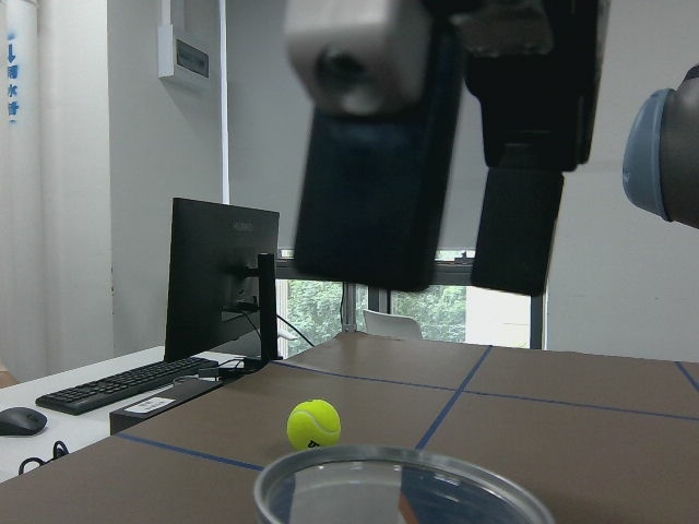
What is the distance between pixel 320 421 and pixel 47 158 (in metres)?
2.174

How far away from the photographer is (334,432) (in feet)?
2.079

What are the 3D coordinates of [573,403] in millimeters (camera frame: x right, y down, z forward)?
(371, 230, 837)

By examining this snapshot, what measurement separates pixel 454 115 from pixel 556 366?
1.107 metres

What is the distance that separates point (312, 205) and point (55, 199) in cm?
253.1

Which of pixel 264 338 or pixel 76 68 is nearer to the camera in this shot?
pixel 264 338

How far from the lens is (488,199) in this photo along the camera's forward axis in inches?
6.58

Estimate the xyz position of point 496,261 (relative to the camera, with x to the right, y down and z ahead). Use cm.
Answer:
(4.8, -0.1, 16.4)

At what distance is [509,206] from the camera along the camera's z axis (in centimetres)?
16.4

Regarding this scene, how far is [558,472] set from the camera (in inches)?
23.55

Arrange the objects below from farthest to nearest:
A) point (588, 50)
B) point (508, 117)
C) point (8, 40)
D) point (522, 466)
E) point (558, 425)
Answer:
point (8, 40), point (558, 425), point (522, 466), point (508, 117), point (588, 50)

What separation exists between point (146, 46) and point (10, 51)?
546 mm

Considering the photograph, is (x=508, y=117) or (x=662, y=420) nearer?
(x=508, y=117)

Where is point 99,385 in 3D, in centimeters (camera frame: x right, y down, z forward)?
(-58.7, 28.6, 119.0)

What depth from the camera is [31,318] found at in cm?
220.3

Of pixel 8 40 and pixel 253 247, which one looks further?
pixel 8 40

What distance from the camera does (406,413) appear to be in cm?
79.0

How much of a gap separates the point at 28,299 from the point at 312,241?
2.536 m

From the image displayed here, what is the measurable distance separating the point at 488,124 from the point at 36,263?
250.2 centimetres

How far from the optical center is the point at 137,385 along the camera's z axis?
1204 mm

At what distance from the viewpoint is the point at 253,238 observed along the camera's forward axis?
1267 millimetres

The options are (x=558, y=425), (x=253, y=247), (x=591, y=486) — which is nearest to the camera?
(x=591, y=486)

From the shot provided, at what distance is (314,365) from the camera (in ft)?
3.509
